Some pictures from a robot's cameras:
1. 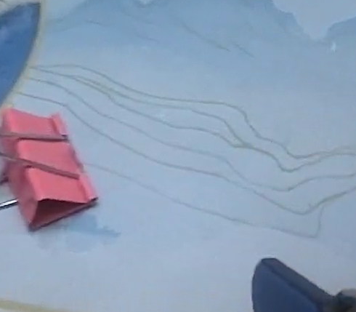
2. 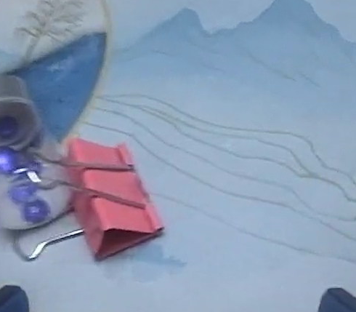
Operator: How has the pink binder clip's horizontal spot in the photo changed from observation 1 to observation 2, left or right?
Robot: Right.
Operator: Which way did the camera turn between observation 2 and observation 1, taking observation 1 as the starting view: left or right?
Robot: Left.
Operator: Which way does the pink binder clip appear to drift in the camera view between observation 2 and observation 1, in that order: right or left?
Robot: Left.
